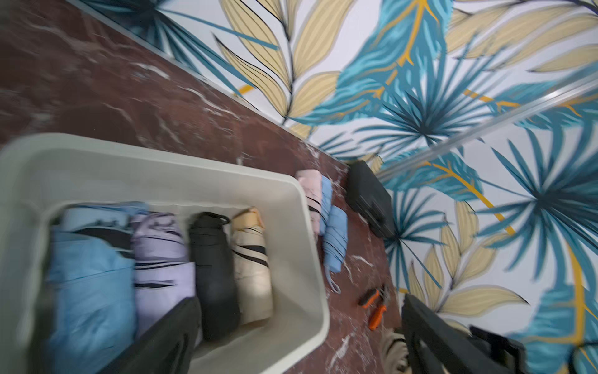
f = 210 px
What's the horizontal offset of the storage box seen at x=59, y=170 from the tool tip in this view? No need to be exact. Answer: 20 centimeters left, roughly.
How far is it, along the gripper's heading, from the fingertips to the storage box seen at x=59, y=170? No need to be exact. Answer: It's 10 centimeters.
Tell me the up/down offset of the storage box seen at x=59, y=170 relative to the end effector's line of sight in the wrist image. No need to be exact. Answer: Roughly 2 centimeters up.
